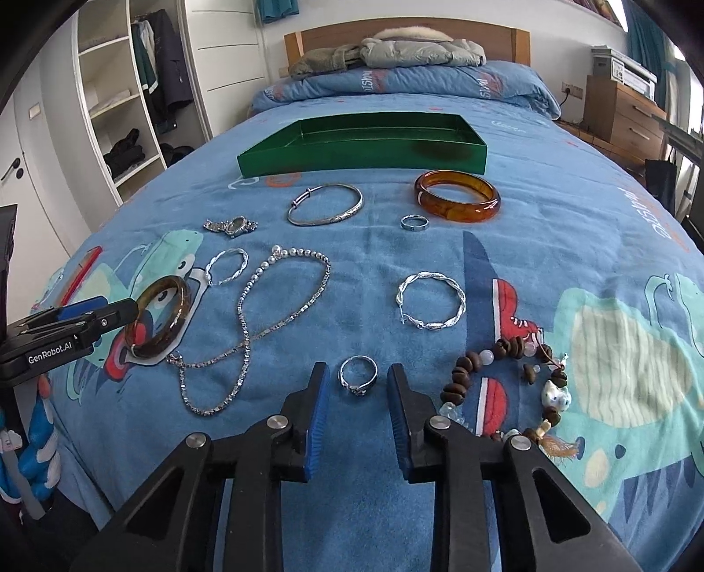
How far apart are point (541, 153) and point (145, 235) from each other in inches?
24.28

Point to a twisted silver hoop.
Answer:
(431, 303)

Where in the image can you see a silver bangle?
(325, 204)

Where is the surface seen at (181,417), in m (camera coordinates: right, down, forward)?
(-0.100, 0.067, 0.119)

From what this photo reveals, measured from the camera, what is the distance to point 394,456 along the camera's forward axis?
99mm

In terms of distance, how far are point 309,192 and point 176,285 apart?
5.97 inches

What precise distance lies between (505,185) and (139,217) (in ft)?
1.778

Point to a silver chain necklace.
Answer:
[281, 317]

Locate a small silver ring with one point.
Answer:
(357, 374)

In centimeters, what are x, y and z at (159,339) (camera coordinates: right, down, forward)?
(-14.2, 2.8, 15.5)

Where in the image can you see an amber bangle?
[457, 196]

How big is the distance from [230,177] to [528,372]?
0.404 meters

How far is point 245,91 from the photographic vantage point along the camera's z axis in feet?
4.167

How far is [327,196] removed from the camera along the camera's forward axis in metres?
0.242

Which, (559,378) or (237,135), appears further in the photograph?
(237,135)

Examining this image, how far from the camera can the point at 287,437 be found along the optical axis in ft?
0.236

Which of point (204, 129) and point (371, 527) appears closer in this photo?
point (371, 527)

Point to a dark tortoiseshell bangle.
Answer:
[159, 317]

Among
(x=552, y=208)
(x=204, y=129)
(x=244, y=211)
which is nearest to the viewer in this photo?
(x=552, y=208)

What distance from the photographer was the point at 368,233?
193 mm

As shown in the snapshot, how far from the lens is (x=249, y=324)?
0.519 ft

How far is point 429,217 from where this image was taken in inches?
7.75

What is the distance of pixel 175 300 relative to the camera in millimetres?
184
